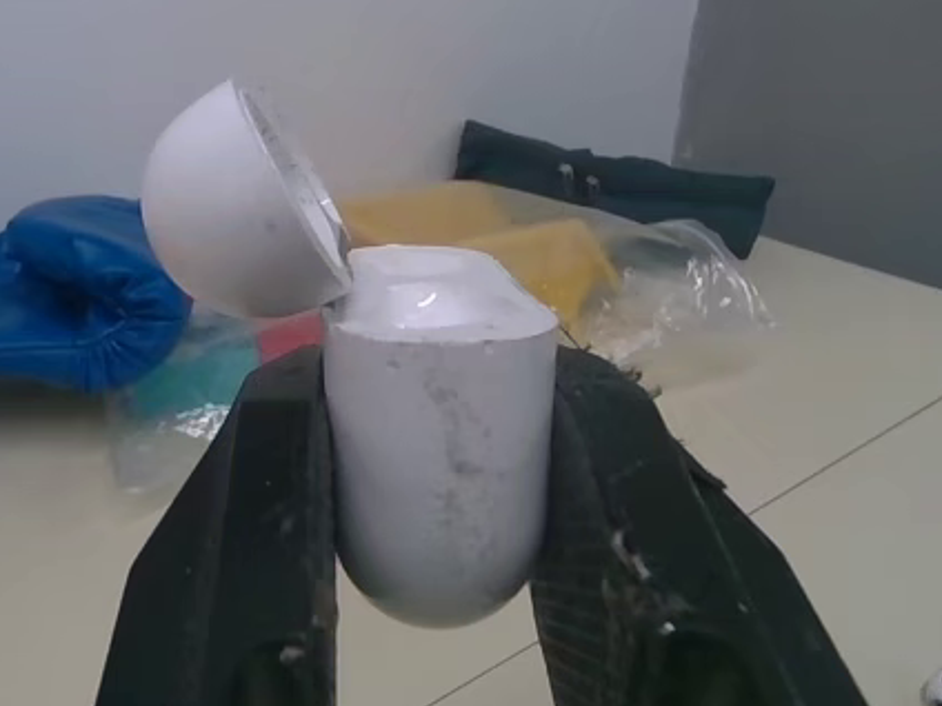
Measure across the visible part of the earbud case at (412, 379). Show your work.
Real size ≈ 5.0 cm
Edges: (232, 83), (528, 571)
Apparent size = √((528 - 232)² + (571 - 83)²) = 571 px
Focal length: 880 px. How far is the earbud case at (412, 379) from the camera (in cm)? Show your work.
Depth = focal length × real size / apparent size = 880 × 5.0 / 571 = 7.7 cm
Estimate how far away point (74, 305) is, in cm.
44.7
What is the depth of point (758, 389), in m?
0.510
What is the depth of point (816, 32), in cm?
81.8
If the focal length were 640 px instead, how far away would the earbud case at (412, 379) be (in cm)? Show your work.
Depth = focal length × real size / apparent size = 640 × 5.0 / 571 = 5.6 cm
